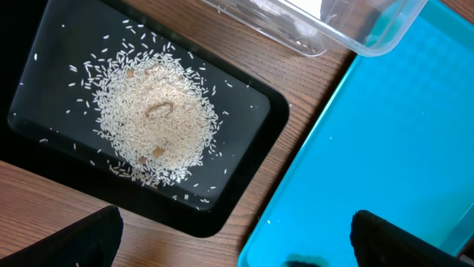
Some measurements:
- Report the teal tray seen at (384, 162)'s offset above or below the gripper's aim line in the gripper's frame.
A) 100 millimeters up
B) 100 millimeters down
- B
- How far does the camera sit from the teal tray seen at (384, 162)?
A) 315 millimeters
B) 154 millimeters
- A
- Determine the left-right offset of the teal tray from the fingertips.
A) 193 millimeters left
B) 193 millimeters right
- B
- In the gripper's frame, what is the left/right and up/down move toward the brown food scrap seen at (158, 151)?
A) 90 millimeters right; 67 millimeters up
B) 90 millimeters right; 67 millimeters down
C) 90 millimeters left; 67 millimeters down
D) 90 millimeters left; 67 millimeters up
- C
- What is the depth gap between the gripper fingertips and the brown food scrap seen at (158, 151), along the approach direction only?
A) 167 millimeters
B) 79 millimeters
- A
